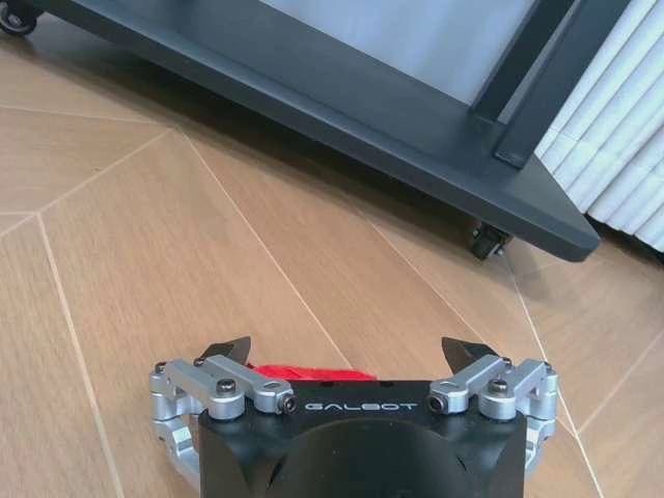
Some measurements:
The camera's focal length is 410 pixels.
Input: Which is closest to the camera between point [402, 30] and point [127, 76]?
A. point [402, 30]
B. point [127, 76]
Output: B. point [127, 76]
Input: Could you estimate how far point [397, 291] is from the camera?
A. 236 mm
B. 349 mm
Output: B. 349 mm
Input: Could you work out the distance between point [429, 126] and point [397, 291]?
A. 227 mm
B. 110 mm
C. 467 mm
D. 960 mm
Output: A. 227 mm
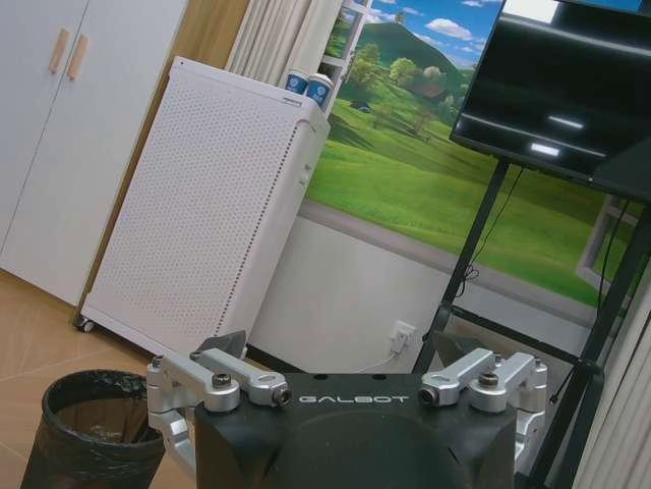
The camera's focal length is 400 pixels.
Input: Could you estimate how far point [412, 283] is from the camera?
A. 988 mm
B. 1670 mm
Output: B. 1670 mm
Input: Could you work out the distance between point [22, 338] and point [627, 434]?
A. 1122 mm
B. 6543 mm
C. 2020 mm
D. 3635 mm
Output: C. 2020 mm
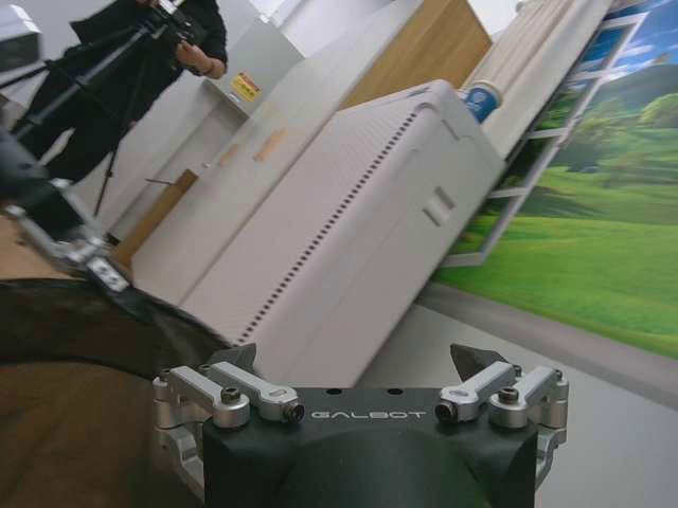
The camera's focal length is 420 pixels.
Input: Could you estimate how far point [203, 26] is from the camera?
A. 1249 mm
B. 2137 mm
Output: B. 2137 mm
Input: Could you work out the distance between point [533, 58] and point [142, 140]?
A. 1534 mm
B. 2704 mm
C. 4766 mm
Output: B. 2704 mm
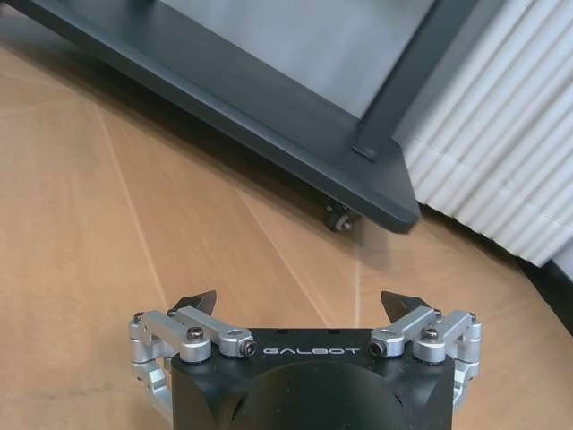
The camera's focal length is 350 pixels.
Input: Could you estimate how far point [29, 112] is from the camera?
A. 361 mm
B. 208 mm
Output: A. 361 mm
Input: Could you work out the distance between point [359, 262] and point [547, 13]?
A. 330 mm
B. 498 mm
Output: B. 498 mm
